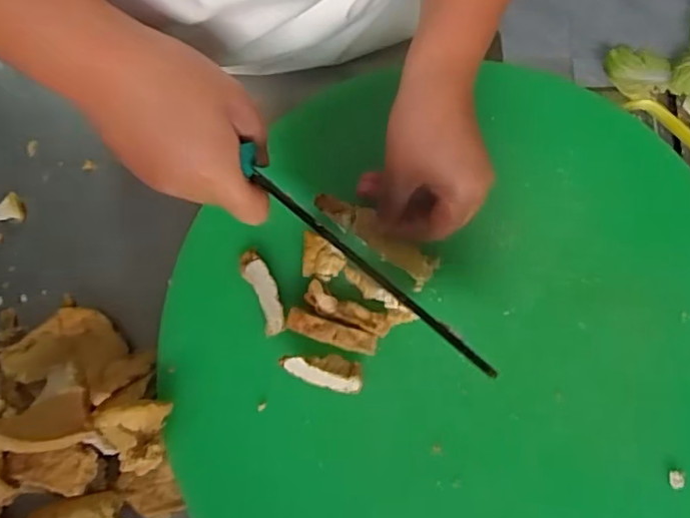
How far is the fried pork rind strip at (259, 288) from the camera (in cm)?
38.7
